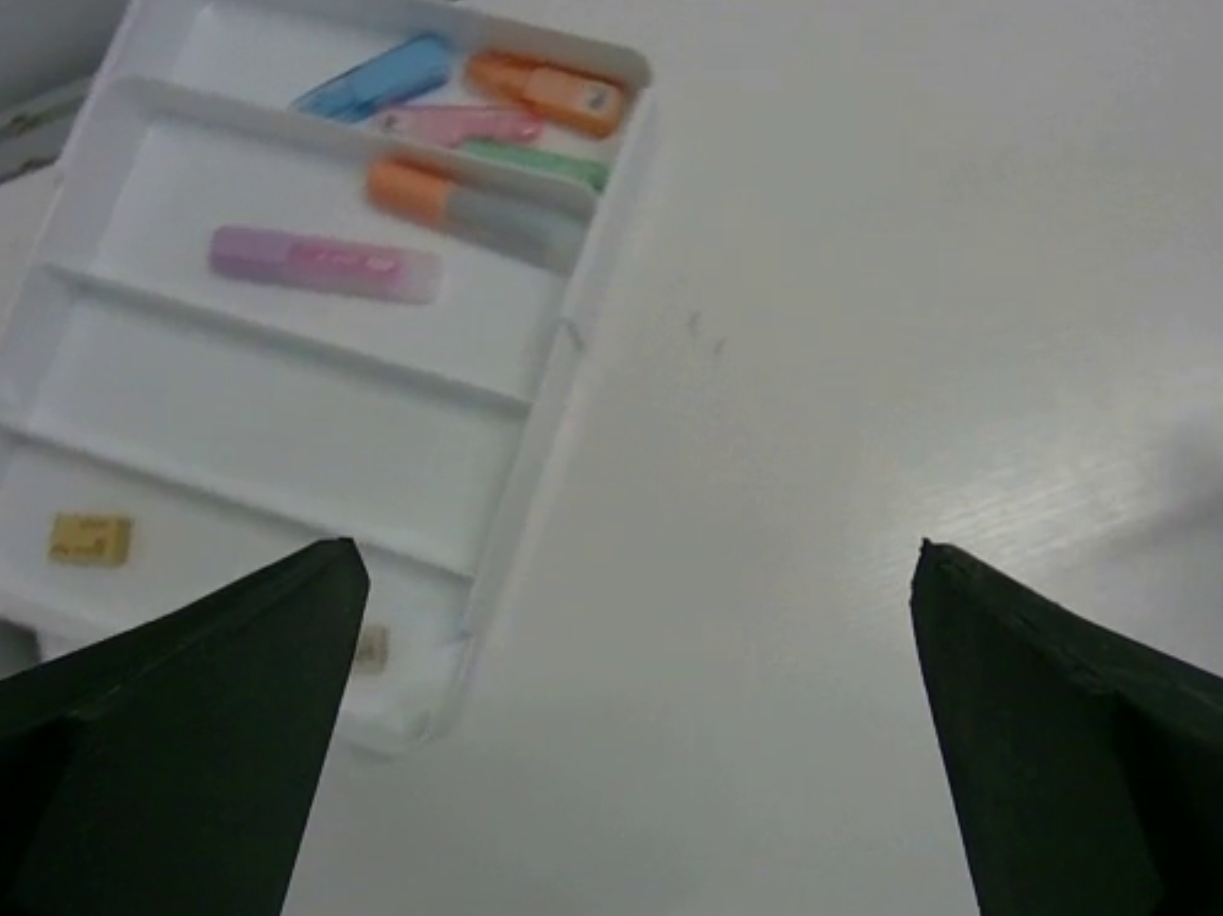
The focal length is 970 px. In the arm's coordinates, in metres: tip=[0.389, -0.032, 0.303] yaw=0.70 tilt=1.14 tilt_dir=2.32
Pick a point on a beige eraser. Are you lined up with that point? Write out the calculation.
Beige eraser: at (92, 541)
Spot straight below the gripper: (735, 660)
Gap right in the image ≈ -0.305 m
Gap up in the image ≈ 0.060 m
Image right, in the arm's axes = (cos(yaw), sin(yaw)) = (cos(0.70), sin(0.70)) = (0.765, 0.644)
Image up, in the arm's axes = (-sin(yaw), cos(yaw)) = (-0.644, 0.765)
Move = gap right · image right + gap up · image up = -0.305 · (0.765, 0.644) + 0.060 · (-0.644, 0.765) = (-0.272, -0.151) m
Target = tip + move = (0.389, -0.032) + (-0.272, -0.151) = (0.117, -0.183) m
Length of the move = √((-0.272)² + (-0.151)²) = 0.311 m
Lined up (within 0.02 m)? 0.311 ≥ 0.02, so no
